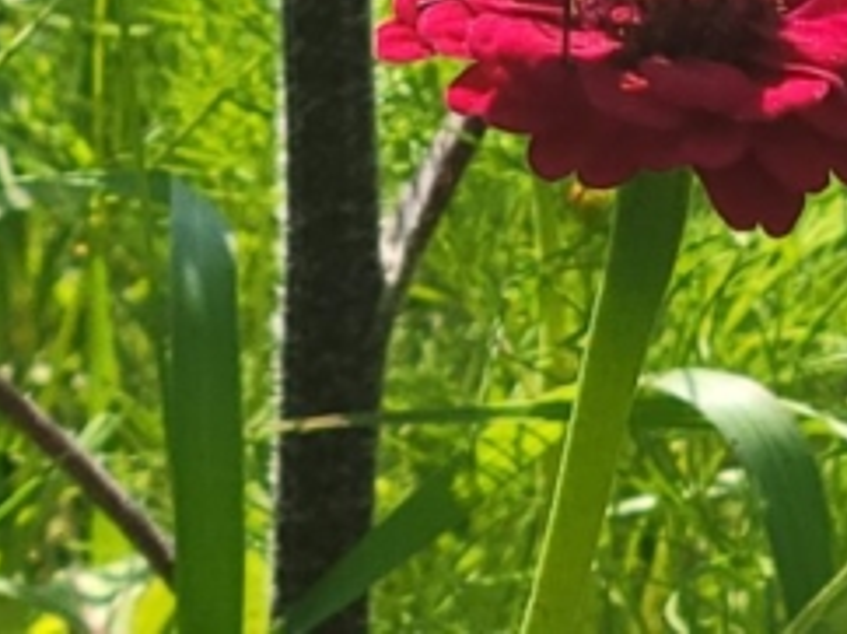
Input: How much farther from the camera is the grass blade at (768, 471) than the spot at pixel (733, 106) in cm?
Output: 5.1
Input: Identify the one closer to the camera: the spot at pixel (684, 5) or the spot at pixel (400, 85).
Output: spot at pixel (684, 5)
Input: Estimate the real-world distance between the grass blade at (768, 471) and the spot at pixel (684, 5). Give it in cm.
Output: 5.3
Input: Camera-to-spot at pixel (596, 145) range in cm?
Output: 34.0
